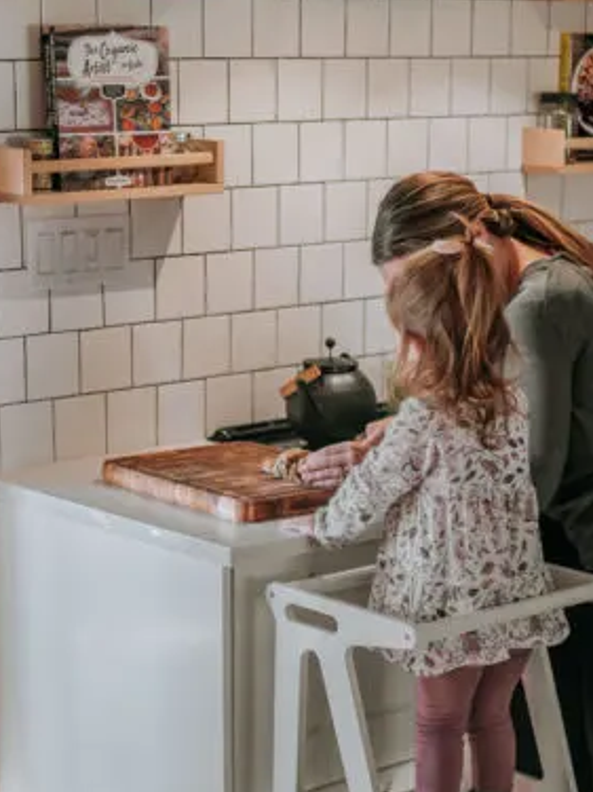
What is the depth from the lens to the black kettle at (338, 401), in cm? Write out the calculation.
Edge pixels: (296, 436), (363, 370)
Actual size across the view ≈ 15.6 cm
Size in the image = √((363 − 296)² + (436 − 370)²) = 94 px
Focal length ≈ 2070 px
Distance = focal length × actual size ÷ size in the image = 2070 × 15.6 ÷ 94 = 343.5 cm
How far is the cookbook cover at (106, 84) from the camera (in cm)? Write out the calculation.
Edge pixels: (43, 92), (171, 92)
Actual size across the view ≈ 20.2 cm
Size in the image = 171 − 43 = 128 px
Distance = focal length × actual size ÷ size in the image = 2070 × 20.2 ÷ 128 = 326.7 cm
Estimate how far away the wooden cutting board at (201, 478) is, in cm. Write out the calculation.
Edge pixels: (113, 488), (325, 489)
Actual size across the view ≈ 32.5 cm
Size in the image = √((325 − 113)² + (489 − 488)²) = 212 px
Distance = focal length × actual size ÷ size in the image = 2070 × 32.5 ÷ 212 = 317.3 cm
